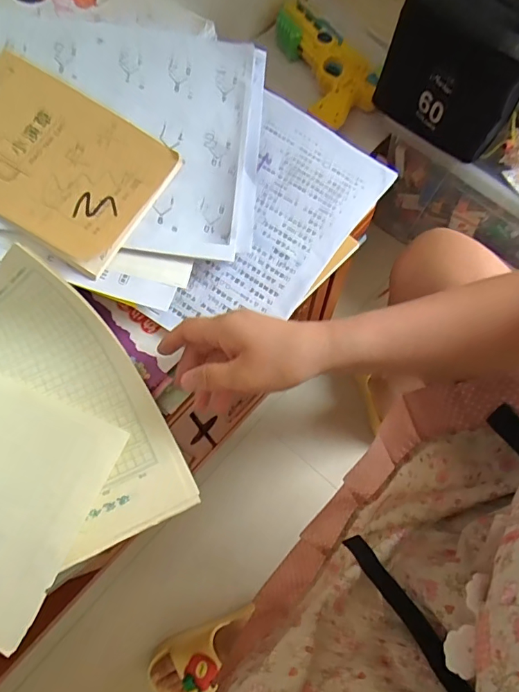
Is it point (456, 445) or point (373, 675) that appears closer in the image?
point (373, 675)

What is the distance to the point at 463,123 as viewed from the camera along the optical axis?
69.3 cm

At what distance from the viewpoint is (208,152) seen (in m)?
0.44

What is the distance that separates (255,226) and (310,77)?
55.7 cm

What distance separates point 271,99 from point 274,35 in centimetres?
40.9

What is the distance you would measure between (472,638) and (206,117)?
47.8 cm

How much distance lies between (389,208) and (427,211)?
8.7 centimetres

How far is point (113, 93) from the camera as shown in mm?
429

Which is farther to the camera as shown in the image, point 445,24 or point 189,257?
point 445,24

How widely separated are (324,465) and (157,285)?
1.797ft

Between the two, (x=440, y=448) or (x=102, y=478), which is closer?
(x=102, y=478)

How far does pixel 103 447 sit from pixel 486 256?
0.40 metres

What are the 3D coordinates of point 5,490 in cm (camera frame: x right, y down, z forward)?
(-21.4, 12.4, 38.8)

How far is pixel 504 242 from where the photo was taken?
806mm

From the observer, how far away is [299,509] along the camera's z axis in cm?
81.4

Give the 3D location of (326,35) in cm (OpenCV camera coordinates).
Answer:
(11.6, -51.9, 82.5)

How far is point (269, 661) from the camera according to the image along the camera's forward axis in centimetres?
36.7

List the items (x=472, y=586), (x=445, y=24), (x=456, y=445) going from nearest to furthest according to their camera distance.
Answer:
(x=472, y=586) < (x=456, y=445) < (x=445, y=24)

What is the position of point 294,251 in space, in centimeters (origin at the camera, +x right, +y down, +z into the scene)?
(3.5, -8.9, 44.7)

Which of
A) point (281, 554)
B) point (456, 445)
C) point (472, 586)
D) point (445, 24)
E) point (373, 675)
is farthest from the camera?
point (281, 554)

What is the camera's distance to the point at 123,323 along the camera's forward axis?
0.43m

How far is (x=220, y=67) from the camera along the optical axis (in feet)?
1.48

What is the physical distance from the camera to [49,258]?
15.77 inches
